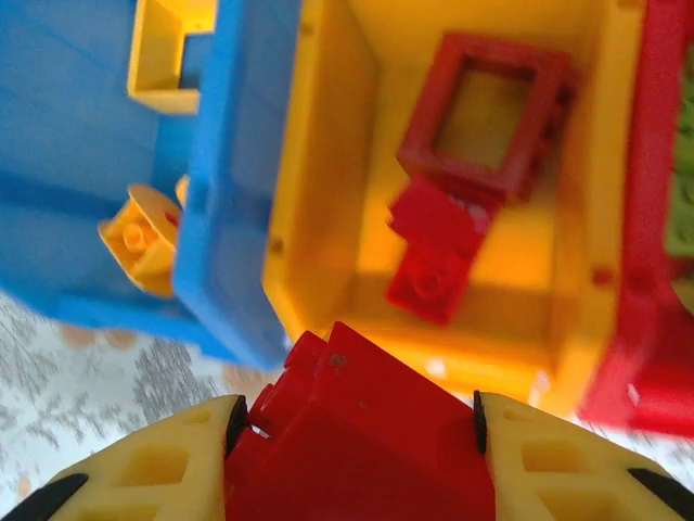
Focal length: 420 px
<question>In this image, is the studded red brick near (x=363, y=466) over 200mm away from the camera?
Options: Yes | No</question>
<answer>No</answer>
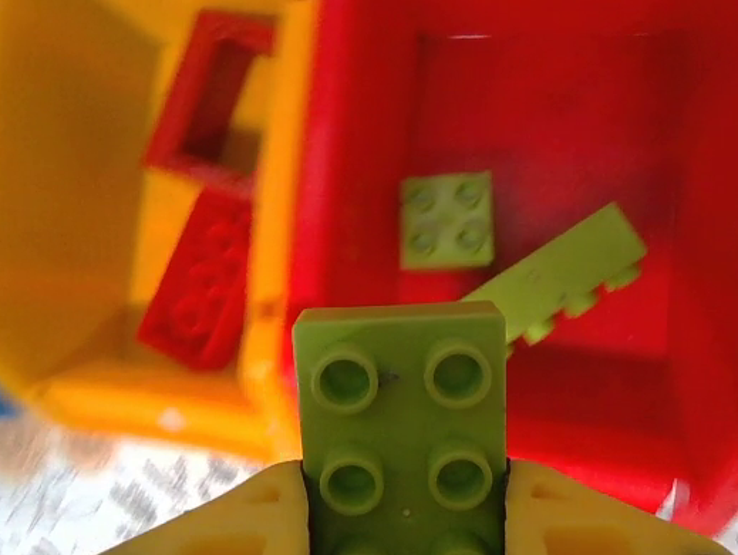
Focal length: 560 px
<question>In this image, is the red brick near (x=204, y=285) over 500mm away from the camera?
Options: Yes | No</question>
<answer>No</answer>
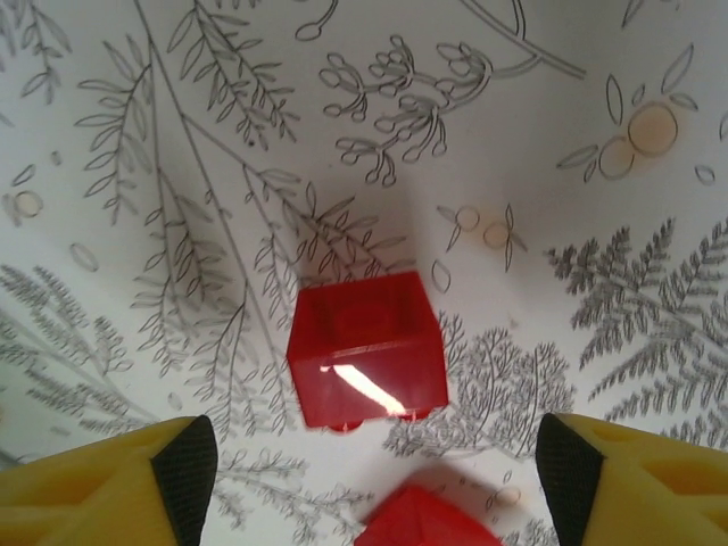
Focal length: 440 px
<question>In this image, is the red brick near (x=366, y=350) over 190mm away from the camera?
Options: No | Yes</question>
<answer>No</answer>
